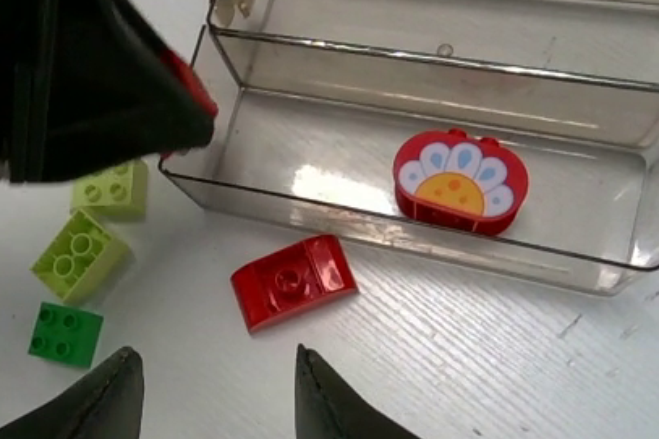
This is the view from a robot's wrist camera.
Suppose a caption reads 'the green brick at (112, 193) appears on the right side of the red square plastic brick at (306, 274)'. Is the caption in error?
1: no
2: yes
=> 2: yes
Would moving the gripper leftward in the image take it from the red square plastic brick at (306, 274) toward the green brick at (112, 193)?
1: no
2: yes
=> 2: yes
